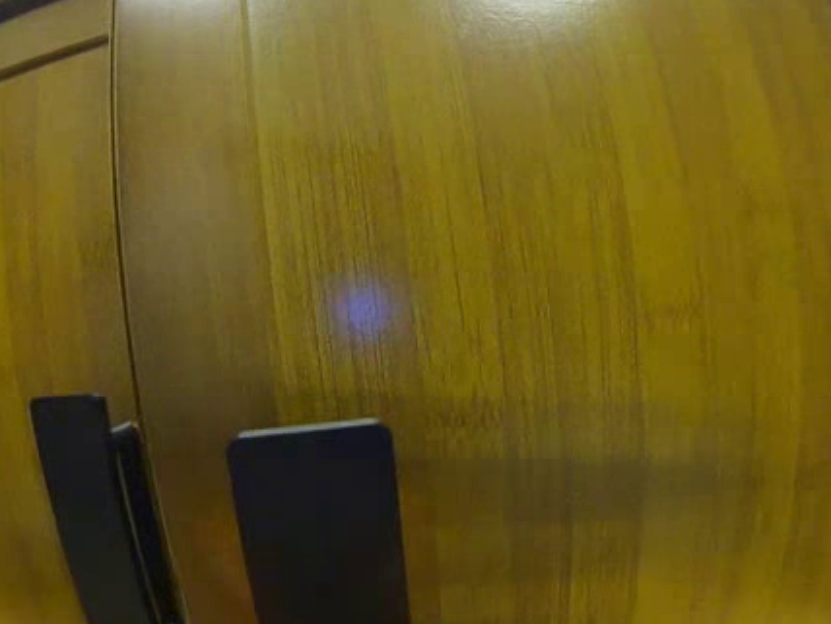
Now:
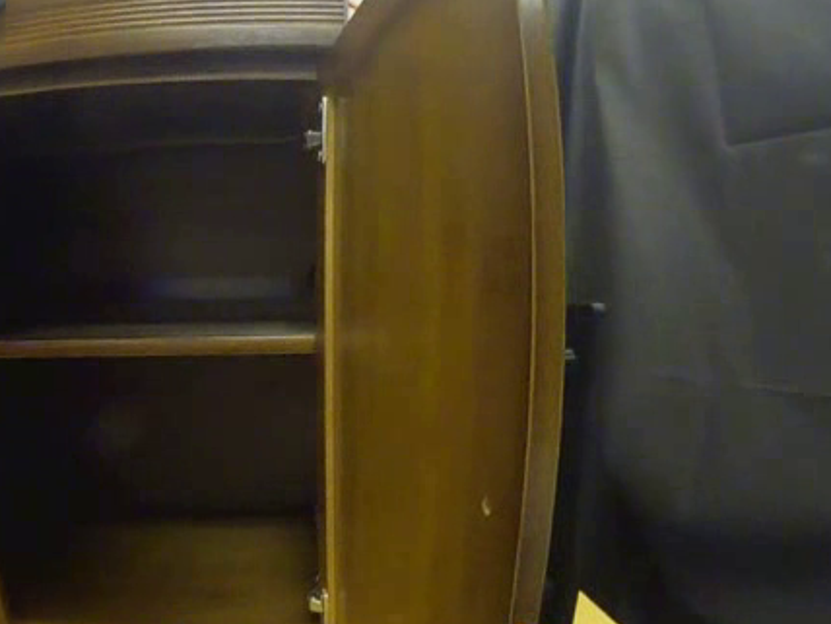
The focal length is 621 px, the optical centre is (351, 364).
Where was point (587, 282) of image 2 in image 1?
out of view
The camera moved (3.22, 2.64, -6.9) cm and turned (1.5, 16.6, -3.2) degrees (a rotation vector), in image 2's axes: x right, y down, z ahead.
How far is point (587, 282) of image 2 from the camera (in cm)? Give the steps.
Same point in image 1: out of view, so can't triangulate
Depth ≈ 103.6 cm
